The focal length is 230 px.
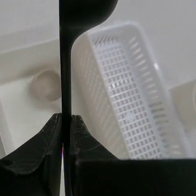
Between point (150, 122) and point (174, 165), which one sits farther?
point (150, 122)

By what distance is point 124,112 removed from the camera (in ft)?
1.172

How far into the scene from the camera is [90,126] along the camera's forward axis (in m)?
0.329

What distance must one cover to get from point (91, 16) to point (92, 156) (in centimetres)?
5.9

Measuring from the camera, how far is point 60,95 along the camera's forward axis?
330 millimetres

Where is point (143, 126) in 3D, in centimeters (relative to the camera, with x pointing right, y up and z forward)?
(7.0, -4.3, 36.3)

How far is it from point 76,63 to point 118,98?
0.089 m

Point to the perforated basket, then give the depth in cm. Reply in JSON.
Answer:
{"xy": [132, 97], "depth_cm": 36.6}

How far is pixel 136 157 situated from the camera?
1.152 ft

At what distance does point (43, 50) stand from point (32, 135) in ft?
0.402

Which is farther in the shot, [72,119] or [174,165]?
[72,119]

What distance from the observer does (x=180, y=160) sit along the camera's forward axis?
35 mm

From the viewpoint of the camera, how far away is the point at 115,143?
27.0cm

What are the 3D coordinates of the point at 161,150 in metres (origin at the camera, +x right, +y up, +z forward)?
(0.097, -0.081, 0.365)

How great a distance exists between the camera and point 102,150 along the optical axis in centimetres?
8.8

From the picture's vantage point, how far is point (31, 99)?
1.051 feet

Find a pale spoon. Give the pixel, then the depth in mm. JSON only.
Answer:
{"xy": [45, 84], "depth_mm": 327}

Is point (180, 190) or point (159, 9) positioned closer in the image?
point (180, 190)

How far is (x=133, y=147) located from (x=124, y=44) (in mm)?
162
